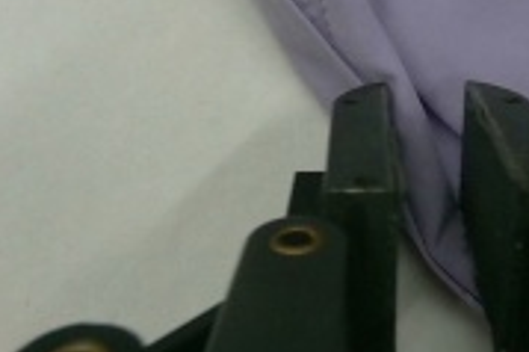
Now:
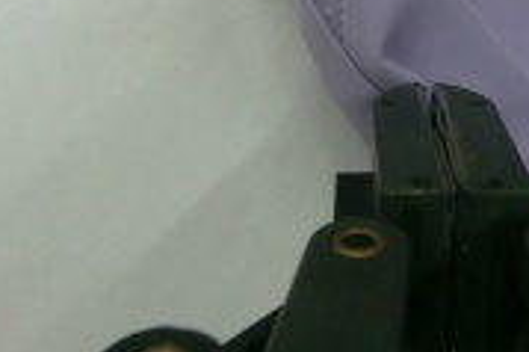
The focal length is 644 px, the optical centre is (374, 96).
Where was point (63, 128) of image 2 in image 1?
out of view
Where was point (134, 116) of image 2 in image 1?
out of view
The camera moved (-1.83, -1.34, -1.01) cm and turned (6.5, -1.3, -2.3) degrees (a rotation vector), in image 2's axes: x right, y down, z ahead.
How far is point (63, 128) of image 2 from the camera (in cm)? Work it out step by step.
Match in image 1: out of view, so can't triangulate
Estimated depth ≈ 13.3 cm
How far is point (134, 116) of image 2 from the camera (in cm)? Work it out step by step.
Match in image 1: out of view, so can't triangulate
Estimated depth ≈ 13.5 cm
